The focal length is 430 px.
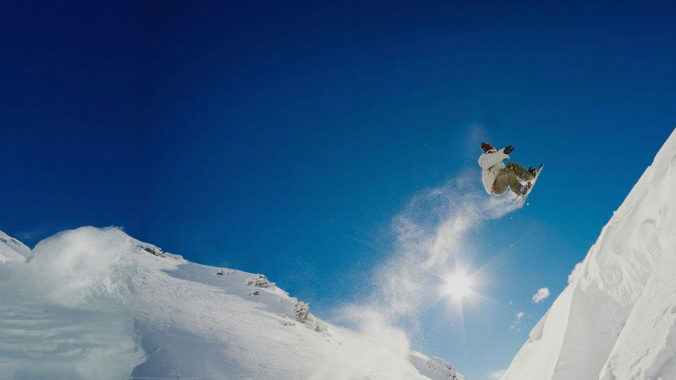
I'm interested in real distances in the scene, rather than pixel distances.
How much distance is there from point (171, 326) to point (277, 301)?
9775mm

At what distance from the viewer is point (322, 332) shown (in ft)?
71.5

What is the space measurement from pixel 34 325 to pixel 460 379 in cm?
2548

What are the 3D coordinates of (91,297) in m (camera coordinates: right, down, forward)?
(-7.16, 3.14, 12.27)

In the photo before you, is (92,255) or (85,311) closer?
(85,311)

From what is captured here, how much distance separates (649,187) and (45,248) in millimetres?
14393

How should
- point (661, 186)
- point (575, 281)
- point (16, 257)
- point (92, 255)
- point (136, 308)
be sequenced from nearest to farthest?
point (661, 186) < point (575, 281) < point (92, 255) < point (136, 308) < point (16, 257)

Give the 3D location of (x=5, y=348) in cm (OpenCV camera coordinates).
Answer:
(-687, 328, 870)

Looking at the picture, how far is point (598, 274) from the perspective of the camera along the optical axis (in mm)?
7164

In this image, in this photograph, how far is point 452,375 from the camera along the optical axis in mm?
27352

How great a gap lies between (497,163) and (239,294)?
17100mm

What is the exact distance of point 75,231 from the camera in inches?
492

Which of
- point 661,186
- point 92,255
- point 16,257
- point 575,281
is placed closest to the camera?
point 661,186

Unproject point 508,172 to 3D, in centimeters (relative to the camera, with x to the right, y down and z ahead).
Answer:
(463, -48, 1175)

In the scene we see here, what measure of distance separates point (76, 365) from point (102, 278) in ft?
18.0

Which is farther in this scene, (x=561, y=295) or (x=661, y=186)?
(x=561, y=295)

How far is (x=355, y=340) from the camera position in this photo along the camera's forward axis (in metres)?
25.2

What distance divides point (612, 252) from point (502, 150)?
191 inches

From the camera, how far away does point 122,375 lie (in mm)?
10496

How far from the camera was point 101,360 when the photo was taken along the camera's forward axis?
1003 centimetres

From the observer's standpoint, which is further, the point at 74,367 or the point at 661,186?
the point at 74,367

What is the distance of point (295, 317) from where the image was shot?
22.5m

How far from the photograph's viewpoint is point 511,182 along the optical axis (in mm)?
11893
